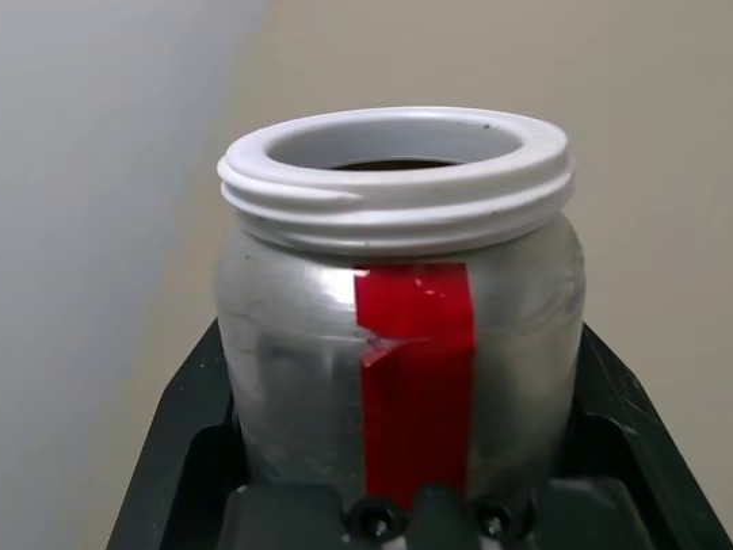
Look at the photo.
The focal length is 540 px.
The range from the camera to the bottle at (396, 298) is 2.6 in.
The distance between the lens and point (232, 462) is 3.3 in.
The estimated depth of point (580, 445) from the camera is 3.3 in.
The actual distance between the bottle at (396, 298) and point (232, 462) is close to 1.6 in.
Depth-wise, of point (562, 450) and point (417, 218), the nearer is point (417, 218).
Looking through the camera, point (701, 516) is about 2.6 in away.
